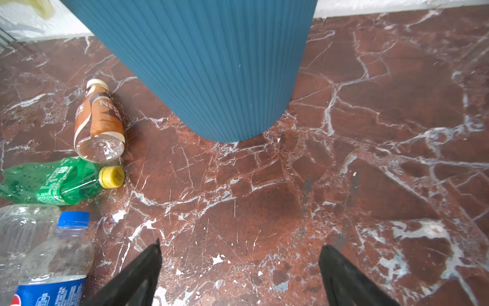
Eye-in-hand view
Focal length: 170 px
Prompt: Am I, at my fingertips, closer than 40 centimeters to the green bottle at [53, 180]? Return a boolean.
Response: True

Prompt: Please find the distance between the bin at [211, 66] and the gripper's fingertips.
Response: The fingertips are 0.117 meters from the bin at [211, 66].

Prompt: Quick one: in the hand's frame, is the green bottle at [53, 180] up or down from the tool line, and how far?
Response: The up/down offset of the green bottle at [53, 180] from the tool axis, in the gripper's frame, is 0.050 meters down.

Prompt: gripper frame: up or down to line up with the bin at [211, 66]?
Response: To aim directly at the bin at [211, 66], the end effector must shift, in its own frame, up.

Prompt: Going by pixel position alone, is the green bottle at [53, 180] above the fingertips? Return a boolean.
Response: True.

